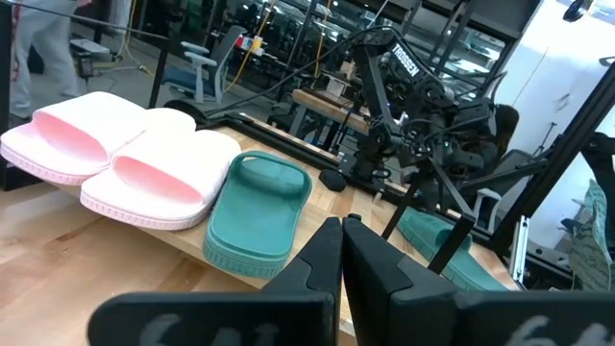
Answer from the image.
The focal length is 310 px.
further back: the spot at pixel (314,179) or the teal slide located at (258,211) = spot at pixel (314,179)
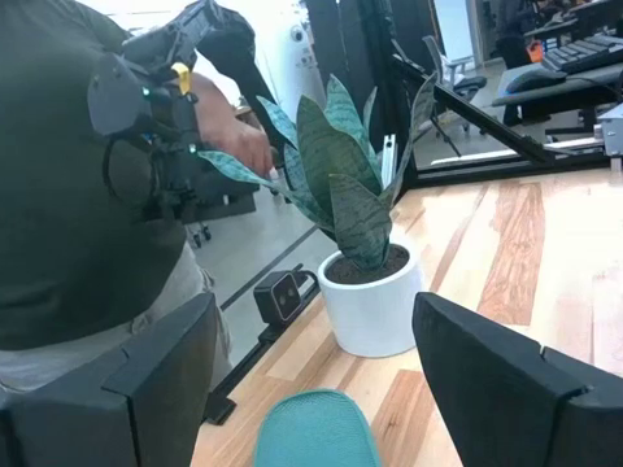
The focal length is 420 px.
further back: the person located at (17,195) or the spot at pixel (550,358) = person located at (17,195)
